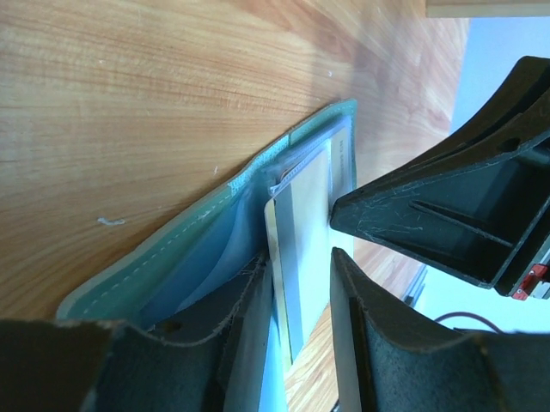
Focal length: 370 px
Along the camera's viewing axis, the spot at <11, 190> is 71 mm out.
For the spot at <474, 76> versus the spot at <357, 289>, closer to the camera is the spot at <357, 289>.
From the viewpoint of this photo, the spot at <379, 205> is 163 mm away.
Ranking the spot at <247, 158> and the spot at <510, 64> by depth, the farther comes out as the spot at <510, 64>.
The real-world distance between the spot at <357, 289> and the spot at <11, 190> is approximately 78 mm.
